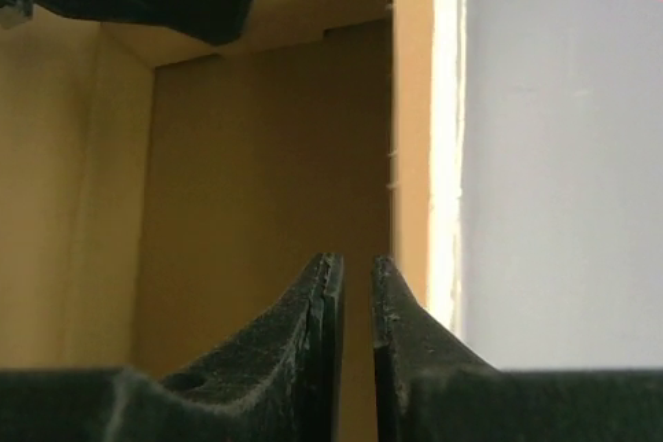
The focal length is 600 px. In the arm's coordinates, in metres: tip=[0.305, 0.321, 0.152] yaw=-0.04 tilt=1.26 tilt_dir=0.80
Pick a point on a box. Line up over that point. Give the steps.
Box: at (77, 183)
Spot straight below the gripper: (19, 233)
Offset right in the image ≈ 0.023 m
Offset up in the image ≈ 0.016 m
Image right, in the arm's axes = (cos(yaw), sin(yaw)) = (cos(-0.04), sin(-0.04)) = (0.999, -0.040)
Image up, in the arm's axes = (-sin(yaw), cos(yaw)) = (0.040, 0.999)
Move = offset right × image right + offset up × image up = 0.023 × (0.999, -0.040) + 0.016 × (0.040, 0.999) = (0.024, 0.015) m
New position = tip + move = (0.305, 0.321) + (0.024, 0.015) = (0.329, 0.336) m
Length of the move = √(0.024² + 0.015²) = 0.028 m
Lined up already (within 0.02 m)? 0.028 ≥ 0.02, so no
